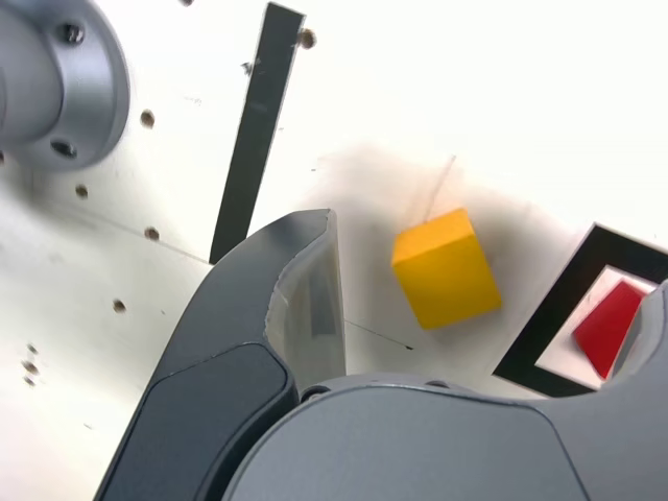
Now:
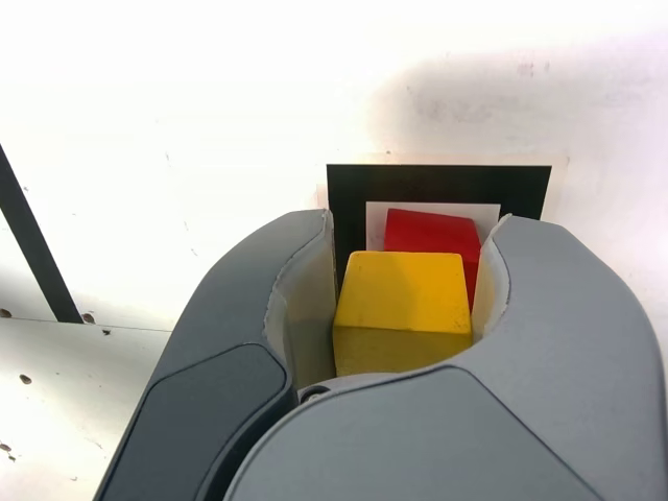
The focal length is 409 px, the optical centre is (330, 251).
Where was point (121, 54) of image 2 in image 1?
[478, 59]
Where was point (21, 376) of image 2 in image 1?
[116, 302]
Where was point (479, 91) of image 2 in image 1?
out of view
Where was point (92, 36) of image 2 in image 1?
[462, 32]
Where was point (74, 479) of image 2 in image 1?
[89, 426]
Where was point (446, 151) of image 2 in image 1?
out of view
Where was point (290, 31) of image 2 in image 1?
[643, 108]
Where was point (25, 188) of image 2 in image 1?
[281, 128]
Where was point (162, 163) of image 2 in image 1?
[444, 163]
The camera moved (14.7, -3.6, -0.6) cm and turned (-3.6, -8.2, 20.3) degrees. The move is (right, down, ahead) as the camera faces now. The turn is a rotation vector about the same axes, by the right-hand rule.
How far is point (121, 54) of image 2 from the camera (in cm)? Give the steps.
Same point in image 1: (478, 59)
Lens distortion: small
With the camera's turn undone = (478, 59) rotated by (3.6, 8.2, -20.3) degrees = (464, -39)
Parallax in x = 464 - 121 = 343 px
Pixels from centre = 464 - 330 = 134 px
Depth = (focal length * move right - pixels from centre * move ahead) / parallax = (409 * 14.7 - 134 * (-0.6)) / 343 = (6012.3 - (-80.4)) / 343 = 6092.7 / 343 = 17.8 cm
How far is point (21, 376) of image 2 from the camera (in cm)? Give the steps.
Same point in image 1: (116, 302)
Lens distortion: small
With the camera's turn undone = (116, 302) rotated by (3.6, 8.2, -20.3) degrees = (210, 331)
Parallax in x = 210 - 21 = 189 px
Pixels from centre = 210 - 330 = -120 px
Depth = (focal length * move right - pixels from centre * move ahead) / parallax = (409 * 14.7 - (-120) * (-0.6)) / 189 = (6012.3 - 72) / 189 = 5940.3 / 189 = 31.4 cm
